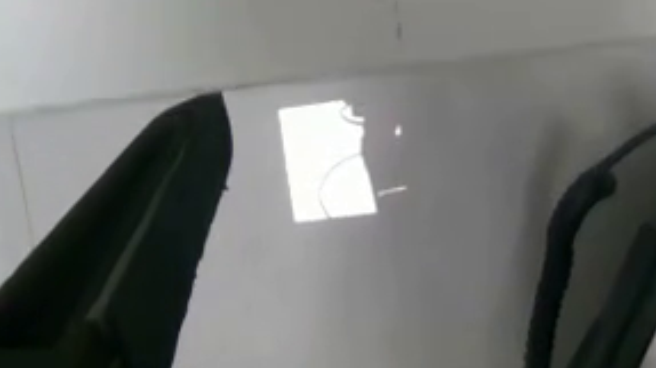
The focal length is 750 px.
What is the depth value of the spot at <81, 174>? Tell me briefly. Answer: Approximately 26.0 inches.
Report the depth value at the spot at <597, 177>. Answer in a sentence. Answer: The depth is 19.3 inches.
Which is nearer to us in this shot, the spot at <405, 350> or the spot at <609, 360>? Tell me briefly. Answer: The spot at <609, 360>.
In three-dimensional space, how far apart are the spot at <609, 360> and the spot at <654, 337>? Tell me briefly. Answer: Best guess: 1.2 inches.
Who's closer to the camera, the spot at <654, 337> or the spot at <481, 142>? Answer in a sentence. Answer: It looks like the spot at <654, 337> is nearer.
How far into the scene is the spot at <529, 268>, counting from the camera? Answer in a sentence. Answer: Its depth is about 24.6 inches.
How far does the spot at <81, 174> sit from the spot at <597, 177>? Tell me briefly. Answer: Estimated: 16.6 inches.
